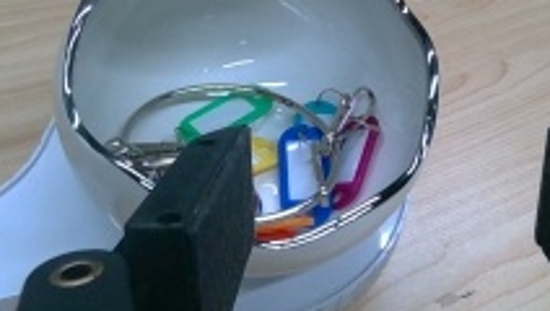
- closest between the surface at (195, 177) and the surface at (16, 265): the surface at (195, 177)
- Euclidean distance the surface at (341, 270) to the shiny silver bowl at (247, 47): 108 millimetres
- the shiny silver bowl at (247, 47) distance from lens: 259 millimetres
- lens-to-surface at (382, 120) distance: 234 millimetres
